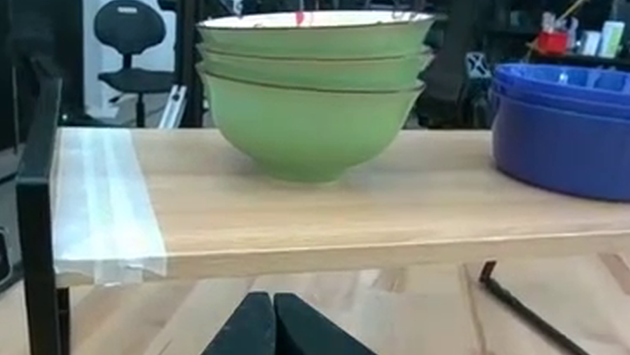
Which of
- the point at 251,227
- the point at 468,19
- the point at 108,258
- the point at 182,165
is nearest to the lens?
the point at 108,258

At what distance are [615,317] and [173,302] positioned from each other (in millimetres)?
379

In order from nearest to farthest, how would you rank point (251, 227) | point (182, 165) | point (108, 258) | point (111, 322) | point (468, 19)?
point (108, 258)
point (251, 227)
point (182, 165)
point (111, 322)
point (468, 19)

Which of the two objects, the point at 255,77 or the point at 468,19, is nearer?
the point at 255,77

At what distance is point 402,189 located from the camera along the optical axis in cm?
31.3

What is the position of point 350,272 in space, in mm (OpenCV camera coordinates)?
(32, 89, 528)

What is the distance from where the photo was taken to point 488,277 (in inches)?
21.77

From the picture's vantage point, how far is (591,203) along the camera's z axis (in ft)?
1.07

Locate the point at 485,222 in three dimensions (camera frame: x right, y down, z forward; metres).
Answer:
(0.079, 0.022, 0.280)

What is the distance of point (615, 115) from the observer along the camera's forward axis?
314 mm

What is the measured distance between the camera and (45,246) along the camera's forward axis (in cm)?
18.3

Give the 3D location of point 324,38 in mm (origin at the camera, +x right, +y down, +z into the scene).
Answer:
(3, -61, 259)

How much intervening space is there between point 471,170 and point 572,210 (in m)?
0.07

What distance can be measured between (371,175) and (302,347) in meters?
0.25

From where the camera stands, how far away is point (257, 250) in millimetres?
221

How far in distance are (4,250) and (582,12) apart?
3.80m

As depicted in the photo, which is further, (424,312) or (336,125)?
(424,312)

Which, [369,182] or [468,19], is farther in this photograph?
[468,19]

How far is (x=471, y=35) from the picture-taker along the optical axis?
731 millimetres

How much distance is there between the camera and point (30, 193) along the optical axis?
0.576 feet

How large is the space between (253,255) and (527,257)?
0.13m

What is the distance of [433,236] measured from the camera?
25.6cm

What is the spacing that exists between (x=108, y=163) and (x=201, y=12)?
1.741 ft
